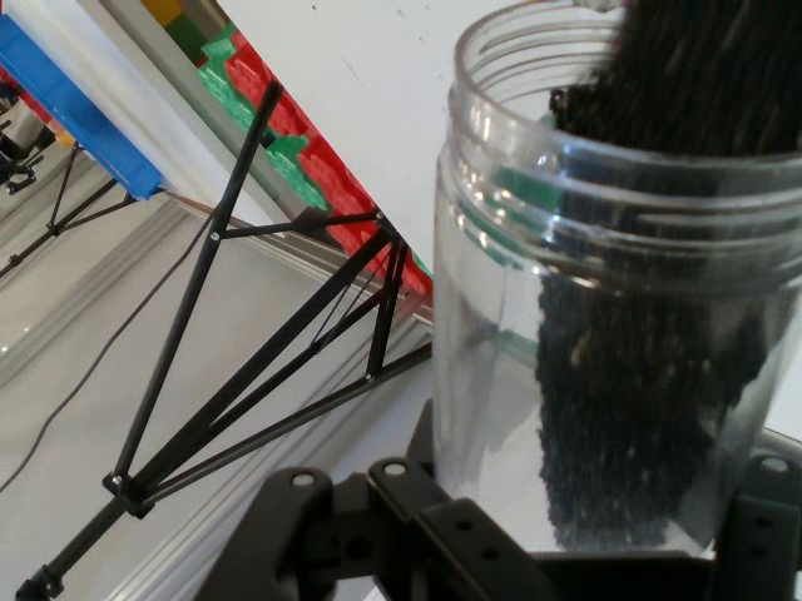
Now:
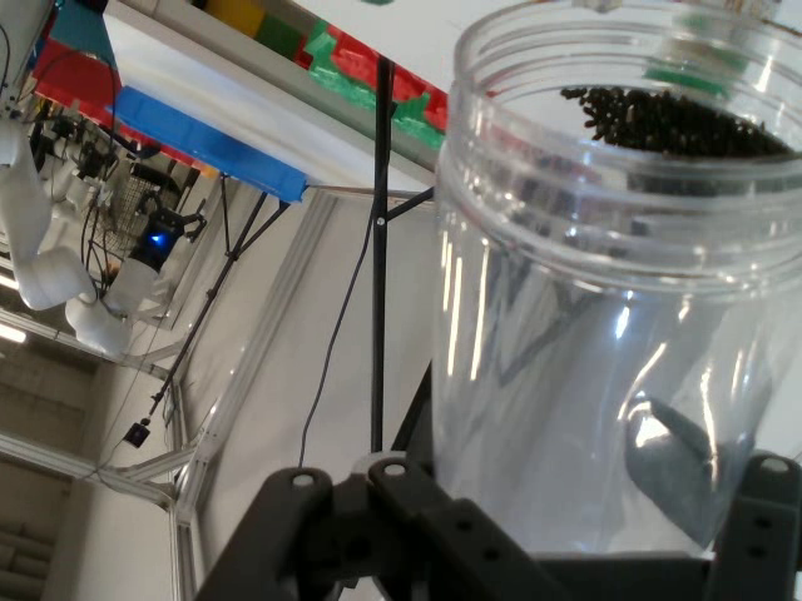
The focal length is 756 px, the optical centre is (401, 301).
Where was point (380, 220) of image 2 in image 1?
[214, 236]
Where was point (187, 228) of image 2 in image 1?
[12, 178]
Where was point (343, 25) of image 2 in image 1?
[242, 27]
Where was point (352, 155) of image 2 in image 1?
[215, 172]
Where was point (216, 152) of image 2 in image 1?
[77, 118]
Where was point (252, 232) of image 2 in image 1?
[85, 214]
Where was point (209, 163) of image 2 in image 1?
[66, 127]
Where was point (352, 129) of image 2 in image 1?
[223, 144]
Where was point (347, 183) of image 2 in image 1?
[201, 199]
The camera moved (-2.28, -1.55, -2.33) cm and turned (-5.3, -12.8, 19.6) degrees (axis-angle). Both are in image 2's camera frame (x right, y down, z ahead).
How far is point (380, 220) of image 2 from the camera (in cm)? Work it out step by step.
In image 1: (214, 236)
Lens distortion: small
With the camera's turn undone = (214, 236) rotated by (5.3, 12.8, -19.6) degrees = (360, 206)
Shift in x = 360 − 380 = -20 px
Pixels from centre = 360 − 401 = -41 px
Depth = (focal length × move right − pixels from centre × move ahead) ÷ shift = (756 × (-2.28) − (-41) × (-2.33)) ÷ (-20) = (-1723.68 − 95.53) ÷ (-20) = -1819.21 ÷ (-20) = 91.0 cm
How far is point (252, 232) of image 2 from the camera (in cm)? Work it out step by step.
In image 1: (85, 214)
Lens distortion: small
With the camera's turn undone = (85, 214) rotated by (5.3, 12.8, -19.6) degrees = (243, 229)
Shift in x = 243 − 252 = -9 px, too small to triangulate
Depth ≈ 359.0 cm
